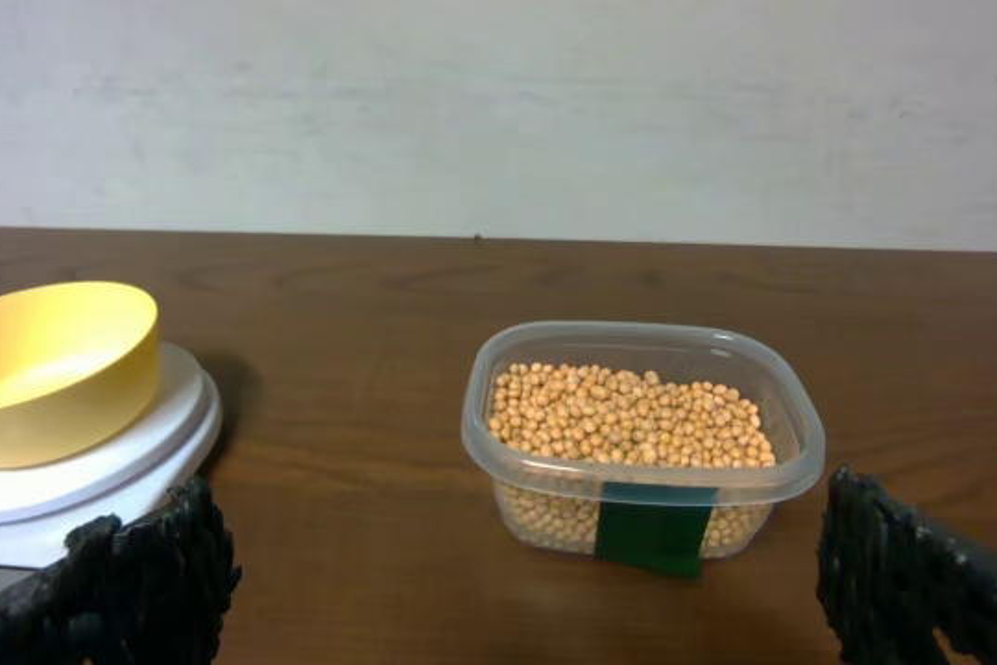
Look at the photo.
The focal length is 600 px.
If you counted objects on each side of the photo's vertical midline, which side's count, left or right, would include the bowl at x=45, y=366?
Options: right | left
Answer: left
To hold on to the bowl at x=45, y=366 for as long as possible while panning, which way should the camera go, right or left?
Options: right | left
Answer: left
